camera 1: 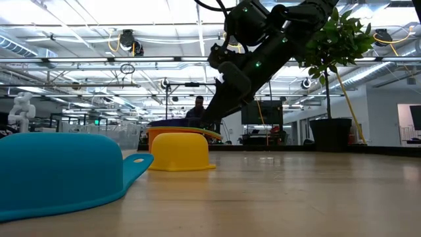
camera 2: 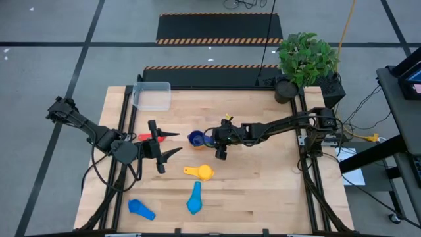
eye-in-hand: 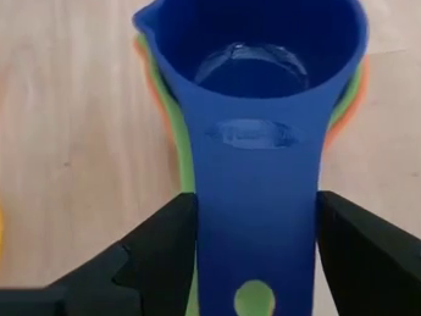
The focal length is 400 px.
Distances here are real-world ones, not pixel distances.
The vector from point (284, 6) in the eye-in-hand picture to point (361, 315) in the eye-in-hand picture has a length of 0.099 m.
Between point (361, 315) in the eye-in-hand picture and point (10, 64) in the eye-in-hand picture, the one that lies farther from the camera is point (10, 64) in the eye-in-hand picture.
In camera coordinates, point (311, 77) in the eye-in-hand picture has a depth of 0.139 m.
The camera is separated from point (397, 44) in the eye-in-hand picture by 0.213 m.
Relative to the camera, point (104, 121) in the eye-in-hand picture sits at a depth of 0.192 m.
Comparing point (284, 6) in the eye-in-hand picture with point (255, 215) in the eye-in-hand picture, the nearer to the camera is point (255, 215) in the eye-in-hand picture.
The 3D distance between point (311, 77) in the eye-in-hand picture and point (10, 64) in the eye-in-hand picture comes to 0.157 m.
